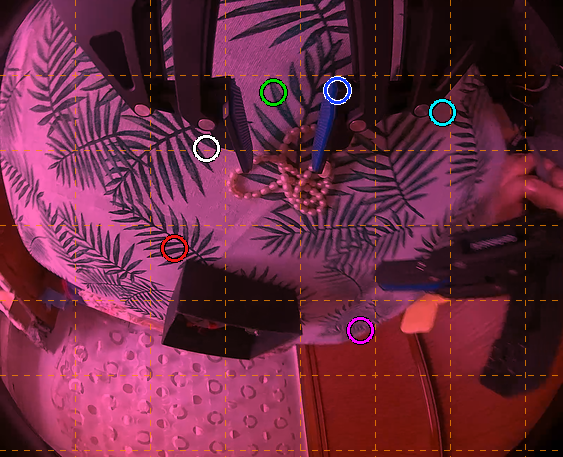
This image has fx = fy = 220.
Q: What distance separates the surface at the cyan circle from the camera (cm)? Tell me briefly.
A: I'd estimate 11.7 cm.
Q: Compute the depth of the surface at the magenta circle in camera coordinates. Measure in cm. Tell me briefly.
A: The camera is 40.3 cm from the surface at the magenta circle.
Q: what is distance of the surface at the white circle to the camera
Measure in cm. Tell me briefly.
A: The depth is 12.6 cm.
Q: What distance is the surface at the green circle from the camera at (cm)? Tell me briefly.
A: 10.8 cm or so.
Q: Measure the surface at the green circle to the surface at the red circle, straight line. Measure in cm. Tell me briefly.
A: They're about 15.4 cm apart.
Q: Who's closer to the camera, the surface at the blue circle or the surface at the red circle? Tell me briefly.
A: It looks like the surface at the blue circle is nearer.
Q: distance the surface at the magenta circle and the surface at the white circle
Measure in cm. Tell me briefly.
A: It's about 45.3 cm.
